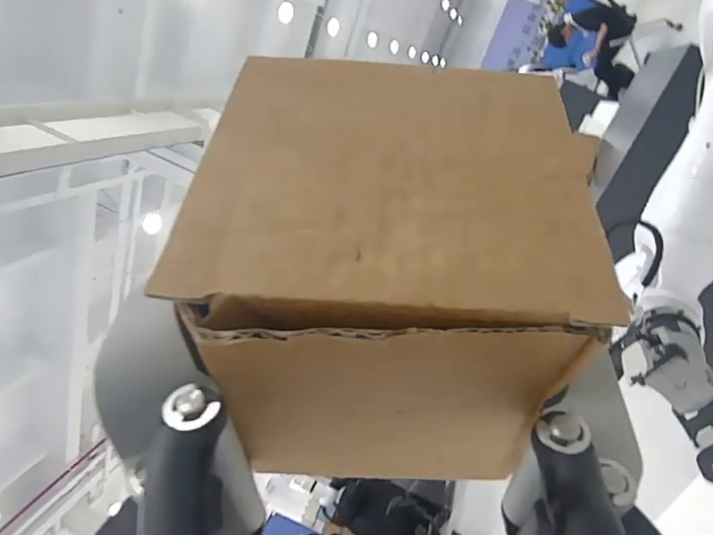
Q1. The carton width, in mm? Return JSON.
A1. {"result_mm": 80}

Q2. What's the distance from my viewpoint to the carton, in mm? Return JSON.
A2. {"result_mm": 86}

